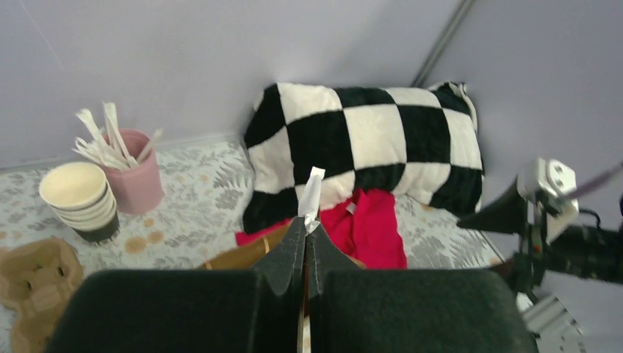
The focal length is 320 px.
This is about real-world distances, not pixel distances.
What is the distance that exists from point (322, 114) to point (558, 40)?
1.872 feet

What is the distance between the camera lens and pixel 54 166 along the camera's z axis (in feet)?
2.294

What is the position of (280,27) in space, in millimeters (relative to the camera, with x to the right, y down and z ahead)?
(-73, -340, 702)

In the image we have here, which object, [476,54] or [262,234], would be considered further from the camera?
[476,54]

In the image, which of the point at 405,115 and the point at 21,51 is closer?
the point at 21,51

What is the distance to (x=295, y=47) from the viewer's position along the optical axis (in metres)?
0.763

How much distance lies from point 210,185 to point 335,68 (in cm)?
46.2

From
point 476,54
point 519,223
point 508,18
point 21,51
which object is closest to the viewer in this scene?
point 519,223

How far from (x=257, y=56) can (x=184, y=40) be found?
0.545 feet

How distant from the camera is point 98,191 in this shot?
51.0 centimetres

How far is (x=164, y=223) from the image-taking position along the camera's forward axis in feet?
2.259

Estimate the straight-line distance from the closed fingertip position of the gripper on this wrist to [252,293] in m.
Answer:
0.115

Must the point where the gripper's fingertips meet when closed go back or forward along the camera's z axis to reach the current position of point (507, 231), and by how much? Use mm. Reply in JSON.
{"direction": "forward", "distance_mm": 275}

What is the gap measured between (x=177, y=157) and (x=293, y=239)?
0.771 meters

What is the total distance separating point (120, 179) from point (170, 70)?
0.839ft

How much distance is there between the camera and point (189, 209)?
0.726 meters

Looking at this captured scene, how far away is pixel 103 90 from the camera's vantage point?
639mm

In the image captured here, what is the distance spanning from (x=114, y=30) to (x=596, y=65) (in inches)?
38.36

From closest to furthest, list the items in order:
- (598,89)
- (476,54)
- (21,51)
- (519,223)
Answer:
(519,223) < (21,51) < (598,89) < (476,54)

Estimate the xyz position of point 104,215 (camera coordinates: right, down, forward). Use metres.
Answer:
(-0.362, 0.061, 0.544)

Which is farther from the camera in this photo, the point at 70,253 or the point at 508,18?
the point at 508,18

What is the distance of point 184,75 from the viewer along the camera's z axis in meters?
0.689

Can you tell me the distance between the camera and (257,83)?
2.620 ft

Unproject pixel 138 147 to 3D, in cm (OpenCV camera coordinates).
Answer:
(-36.2, -6.7, 65.1)

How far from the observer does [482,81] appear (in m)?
0.896

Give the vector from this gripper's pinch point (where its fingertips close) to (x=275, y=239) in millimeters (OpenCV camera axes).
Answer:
(-46, 57, 257)

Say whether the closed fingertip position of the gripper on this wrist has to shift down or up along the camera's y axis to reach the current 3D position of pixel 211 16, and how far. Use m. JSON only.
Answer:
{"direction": "up", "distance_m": 0.340}
